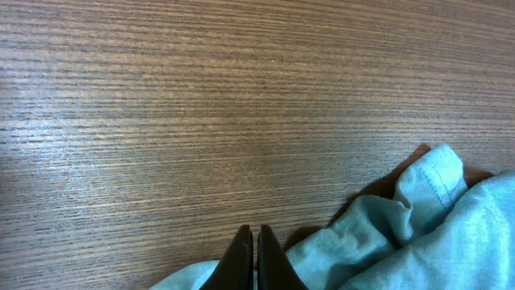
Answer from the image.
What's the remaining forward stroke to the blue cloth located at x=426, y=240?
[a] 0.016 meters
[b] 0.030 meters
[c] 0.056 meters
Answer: a
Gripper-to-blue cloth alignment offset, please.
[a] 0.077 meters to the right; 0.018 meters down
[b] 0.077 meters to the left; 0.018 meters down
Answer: a
